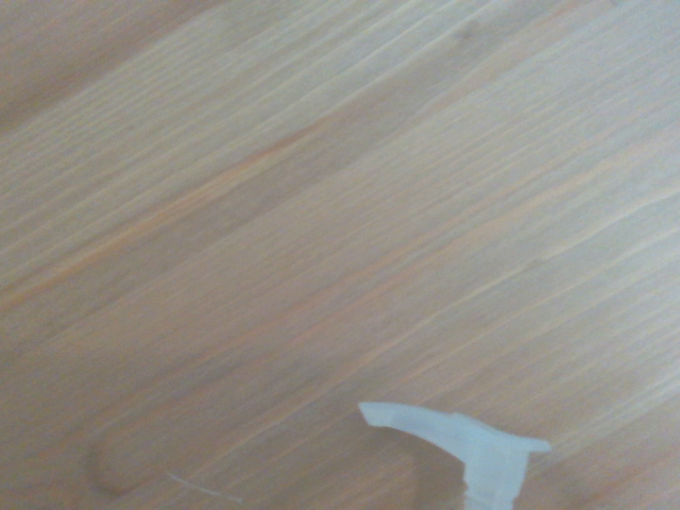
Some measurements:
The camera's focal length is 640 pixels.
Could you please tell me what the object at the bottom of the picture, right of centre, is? A white pump nozzle
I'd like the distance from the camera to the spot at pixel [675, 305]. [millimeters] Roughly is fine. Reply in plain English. The depth of the spot at pixel [675, 305] is 173 mm.
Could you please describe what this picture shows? A slightly blurry view of a wood-grain surface with a white plastic pump nozzle at the bottom, right of centre.
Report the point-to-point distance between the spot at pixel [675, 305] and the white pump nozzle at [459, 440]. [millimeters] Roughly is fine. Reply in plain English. Between the spot at pixel [675, 305] and the white pump nozzle at [459, 440], the distance is 68 mm.
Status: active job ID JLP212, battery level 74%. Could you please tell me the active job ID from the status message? JLP212
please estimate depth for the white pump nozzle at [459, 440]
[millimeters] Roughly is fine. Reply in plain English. The camera depth at the white pump nozzle at [459, 440] is 168 mm.
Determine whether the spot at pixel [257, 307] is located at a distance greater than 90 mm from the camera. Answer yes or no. yes
